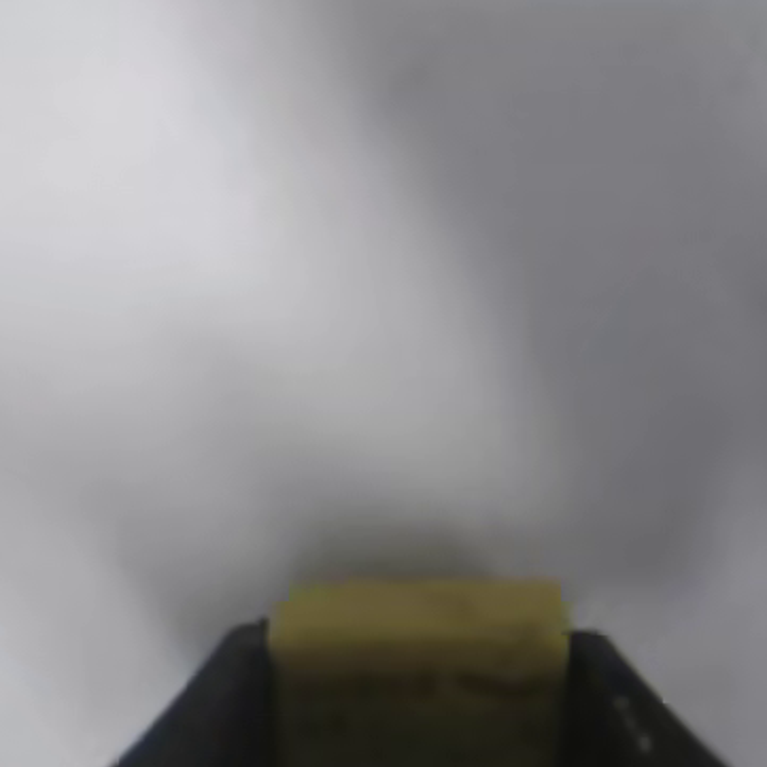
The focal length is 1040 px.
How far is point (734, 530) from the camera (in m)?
0.150
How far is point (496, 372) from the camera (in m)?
0.142
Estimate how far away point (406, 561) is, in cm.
15.2
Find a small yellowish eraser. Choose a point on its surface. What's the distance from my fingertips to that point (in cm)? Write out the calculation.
Where the fingertips would meet: pixel (411, 699), depth ≈ 12.0 cm
Small yellowish eraser: pixel (417, 700), depth ≈ 10.7 cm
Ahead = object depth − fingertip depth = 10.7 − 12.0 = -1.3 cm
Right of the fingertips ≈ 0.0 cm
Down from the fingertips ≈ -0.3 cm
Total distance = √(ahead² + right² + down²) = √((-1.3)² + 0.0² + (-0.3)²) = 1.3 cm
